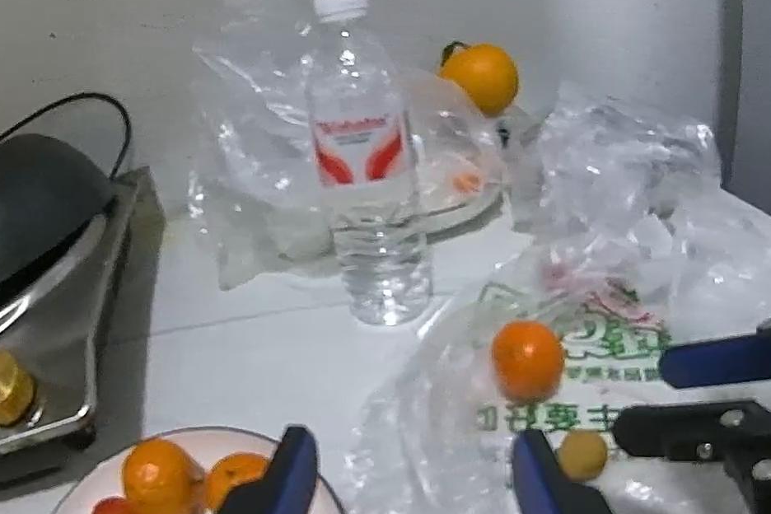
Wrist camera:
To grasp the orange located at (525,350), the gripper must open about 0.039m.
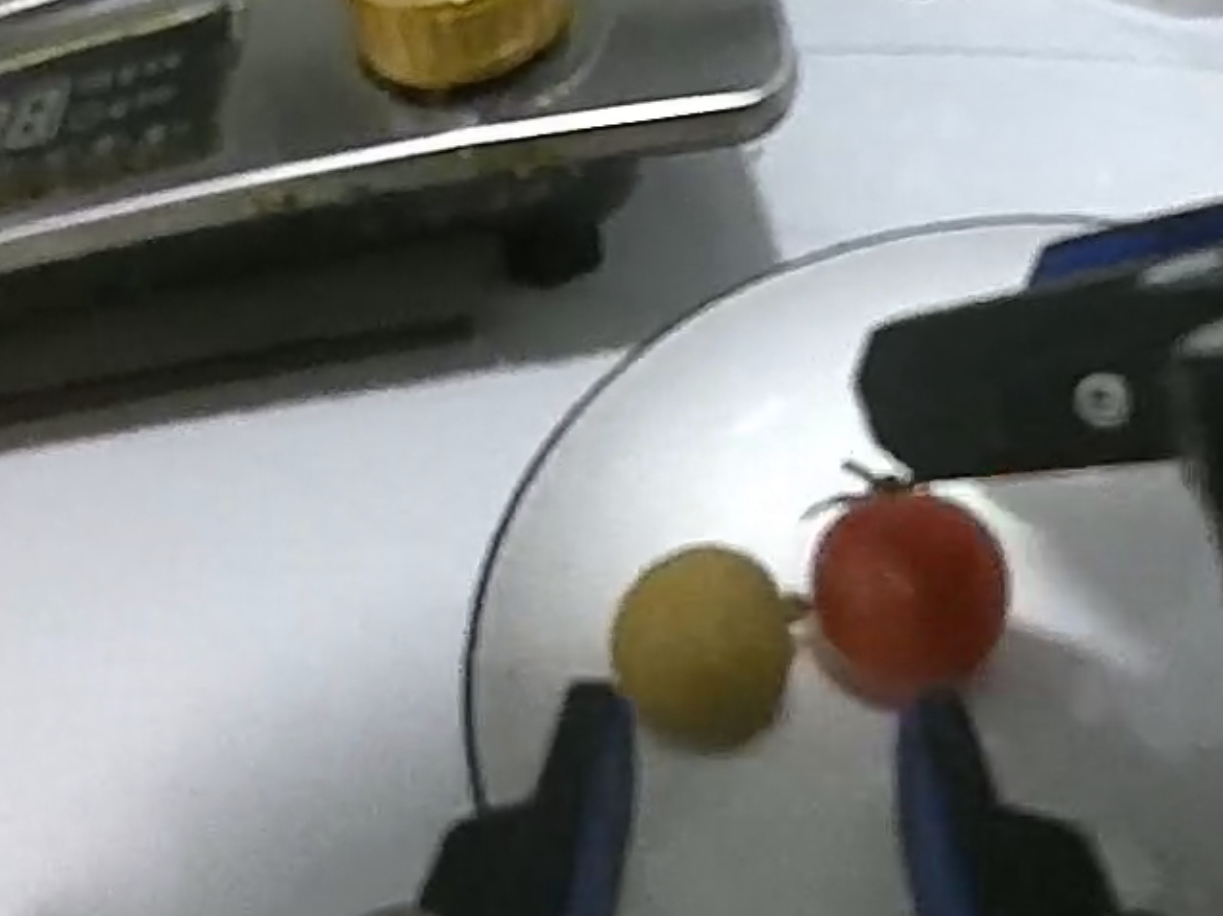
To grasp the small yellow fruit located at (702,633), the gripper must open about 0.023m.
